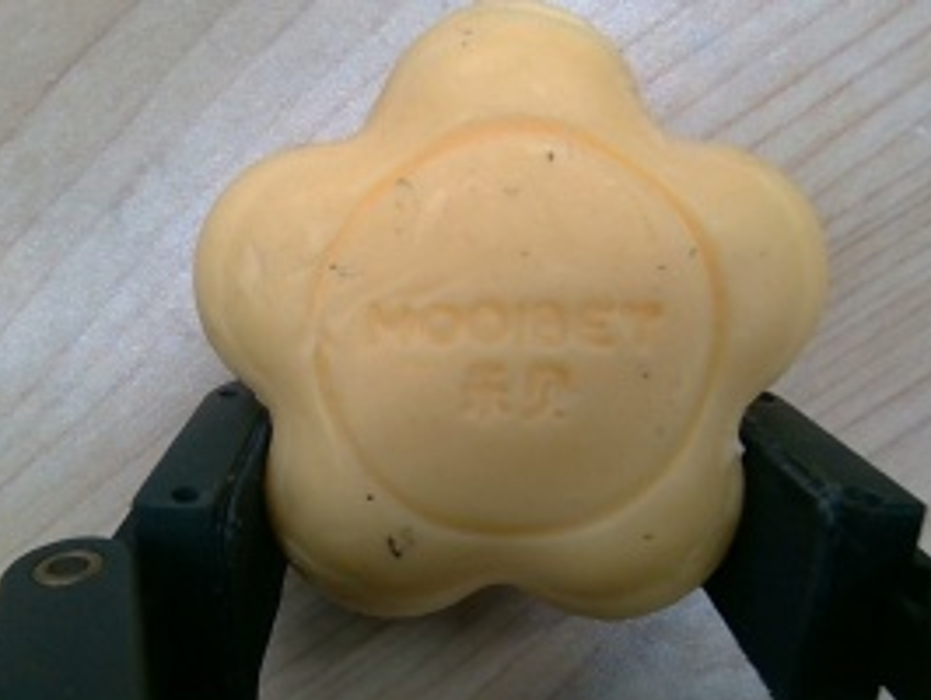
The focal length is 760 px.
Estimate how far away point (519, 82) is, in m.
0.06
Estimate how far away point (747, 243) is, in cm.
6.1
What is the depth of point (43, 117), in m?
0.10
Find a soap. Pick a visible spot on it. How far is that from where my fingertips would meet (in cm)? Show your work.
Where the fingertips would meet: at (477, 433), depth ≈ 11.2 cm
Soap: at (509, 281), depth ≈ 5.9 cm
Ahead = object depth - fingertip depth = 5.9 - 11.2 = -5.3 cm
Right of the fingertips ≈ -0.2 cm
Down from the fingertips ≈ -1.3 cm
Distance = √(ahead² + right² + down²) = √((-5.3)² + (-0.2)² + (-1.3)²) = 5.5 cm
